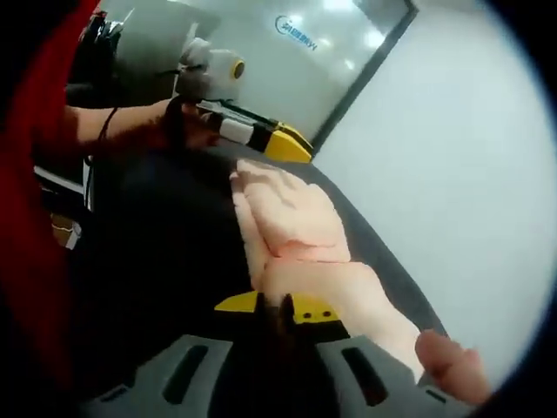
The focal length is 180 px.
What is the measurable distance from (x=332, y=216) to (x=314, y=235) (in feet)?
0.243

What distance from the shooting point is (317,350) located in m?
0.053

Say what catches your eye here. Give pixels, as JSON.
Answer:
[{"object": "dark grey table", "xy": [165, 260]}]

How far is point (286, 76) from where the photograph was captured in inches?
28.22

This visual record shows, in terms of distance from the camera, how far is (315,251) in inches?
8.01

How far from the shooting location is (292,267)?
13.9 centimetres

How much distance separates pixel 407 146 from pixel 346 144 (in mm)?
326

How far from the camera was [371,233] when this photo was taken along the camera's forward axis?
0.531 meters

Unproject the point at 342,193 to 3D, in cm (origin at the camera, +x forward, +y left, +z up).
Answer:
(76.8, -28.3, 6.5)

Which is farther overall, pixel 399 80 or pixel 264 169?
pixel 399 80

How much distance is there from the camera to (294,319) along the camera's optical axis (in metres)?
0.080

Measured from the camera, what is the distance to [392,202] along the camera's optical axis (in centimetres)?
58.6

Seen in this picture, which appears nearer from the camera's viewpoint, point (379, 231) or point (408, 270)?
point (408, 270)

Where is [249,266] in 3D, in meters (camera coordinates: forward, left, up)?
(0.160, 0.026, -0.052)

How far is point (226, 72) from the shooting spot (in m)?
0.159

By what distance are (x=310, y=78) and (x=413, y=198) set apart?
73.3cm

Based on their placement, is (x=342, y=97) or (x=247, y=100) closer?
(x=247, y=100)

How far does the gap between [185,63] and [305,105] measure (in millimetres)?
841
